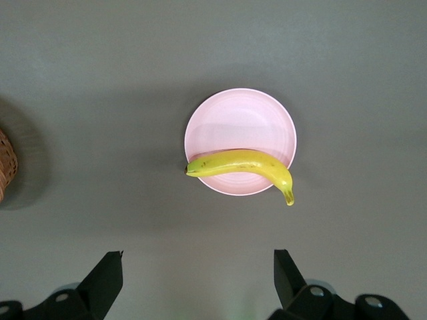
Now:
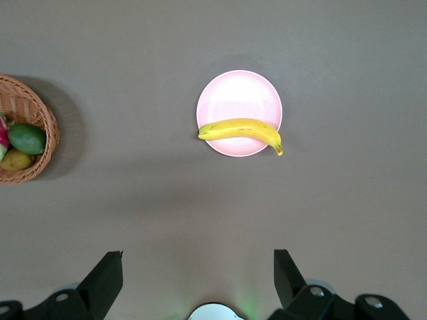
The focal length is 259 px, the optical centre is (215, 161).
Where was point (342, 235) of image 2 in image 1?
[356, 279]
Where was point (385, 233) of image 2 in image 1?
[408, 279]
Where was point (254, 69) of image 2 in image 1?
[260, 85]
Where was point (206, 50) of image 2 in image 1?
[198, 57]
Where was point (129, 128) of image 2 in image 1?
[102, 154]
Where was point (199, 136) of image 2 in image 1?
[188, 173]
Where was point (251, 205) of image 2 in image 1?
[251, 244]
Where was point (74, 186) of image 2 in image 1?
[42, 217]
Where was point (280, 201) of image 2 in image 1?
[286, 241]
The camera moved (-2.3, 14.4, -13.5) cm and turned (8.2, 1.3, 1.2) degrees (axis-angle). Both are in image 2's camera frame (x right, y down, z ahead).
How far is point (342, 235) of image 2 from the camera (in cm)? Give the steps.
Match in image 1: (356, 279)
Lens distortion: small
Without the rotation = (356, 279) rotated by (-8.2, -1.3, -1.2) degrees = (362, 322)
Shift in y = 322 - 235 = 87 px
Pixels from centre = 322 - 161 = 161 px
Depth = (focal length × move down - pixels from centre × move ahead) / shift = (259 × 14.4 - 161 × (-13.5)) / 87 = (3729.6 - (-2173.5)) / 87 = 5903.1 / 87 = 67.9 cm
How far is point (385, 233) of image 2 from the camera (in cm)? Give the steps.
Match in image 1: (408, 279)
Lens distortion: small
Without the rotation = (408, 279) rotated by (-8.2, -1.3, -1.2) degrees = (417, 320)
Shift in y = 320 - 233 = 87 px
Pixels from centre = 320 - 161 = 159 px
Depth = (focal length × move down - pixels from centre × move ahead) / shift = (259 × 14.4 - 159 × (-13.5)) / 87 = (3729.6 - (-2146.5)) / 87 = 5876.1 / 87 = 67.5 cm
